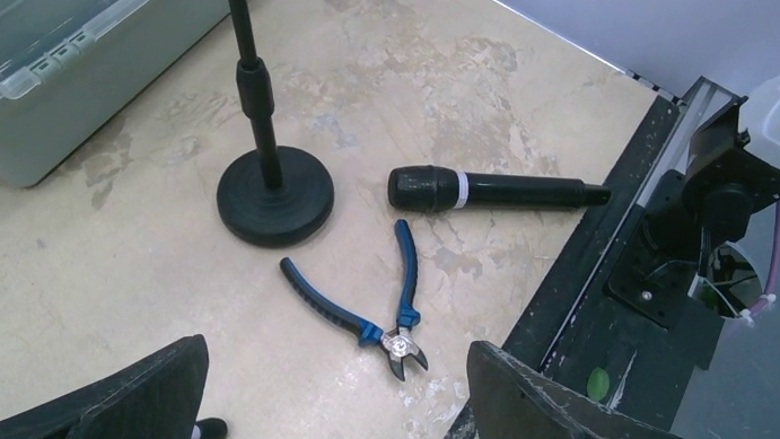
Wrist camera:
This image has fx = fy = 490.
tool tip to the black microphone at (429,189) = 12.9 in.
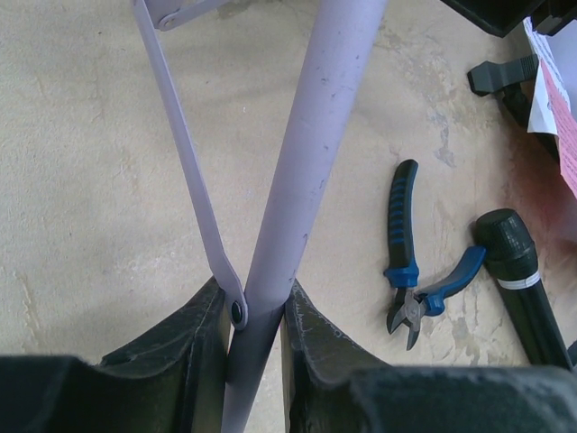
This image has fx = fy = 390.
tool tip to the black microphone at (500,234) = 11.7 in.
